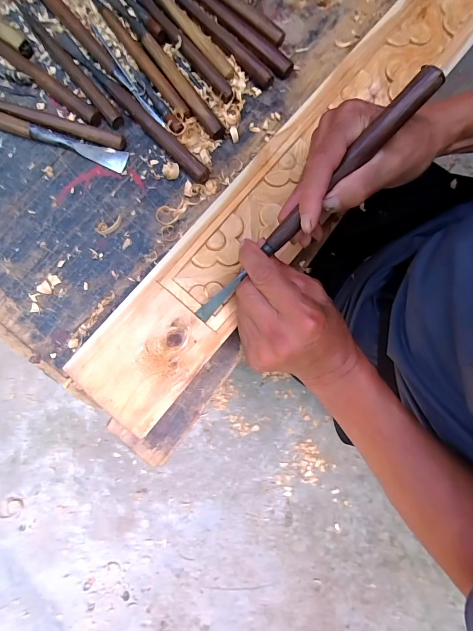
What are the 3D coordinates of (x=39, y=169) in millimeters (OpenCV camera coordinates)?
(-222, -164, 335)

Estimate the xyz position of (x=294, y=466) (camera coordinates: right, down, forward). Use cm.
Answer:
(12.3, 33.5, 77.4)

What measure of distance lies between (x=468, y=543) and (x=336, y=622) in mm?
646

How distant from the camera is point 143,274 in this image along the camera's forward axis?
1.099 ft

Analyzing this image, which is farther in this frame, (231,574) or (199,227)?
(231,574)

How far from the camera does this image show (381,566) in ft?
2.513

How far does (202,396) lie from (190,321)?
0.256 ft

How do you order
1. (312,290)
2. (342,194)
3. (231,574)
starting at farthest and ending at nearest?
(231,574), (312,290), (342,194)

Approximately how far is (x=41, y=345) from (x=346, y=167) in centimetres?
32.3

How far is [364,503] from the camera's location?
0.774 m

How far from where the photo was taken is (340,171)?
0.808 ft

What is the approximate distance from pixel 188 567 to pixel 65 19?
0.963m

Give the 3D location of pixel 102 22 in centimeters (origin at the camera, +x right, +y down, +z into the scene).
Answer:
(-16.3, -35.3, 35.6)

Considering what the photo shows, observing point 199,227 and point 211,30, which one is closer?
point 199,227

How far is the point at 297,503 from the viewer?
764 mm

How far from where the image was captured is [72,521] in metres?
0.719

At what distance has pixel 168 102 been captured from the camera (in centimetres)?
35.0

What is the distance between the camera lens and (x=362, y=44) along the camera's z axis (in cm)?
35.6

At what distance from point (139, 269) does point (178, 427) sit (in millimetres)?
164

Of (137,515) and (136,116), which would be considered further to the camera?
(137,515)

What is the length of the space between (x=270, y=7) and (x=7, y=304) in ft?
1.555

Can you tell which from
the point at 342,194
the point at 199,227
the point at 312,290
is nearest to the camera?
the point at 342,194

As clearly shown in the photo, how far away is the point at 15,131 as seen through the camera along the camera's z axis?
0.327 meters
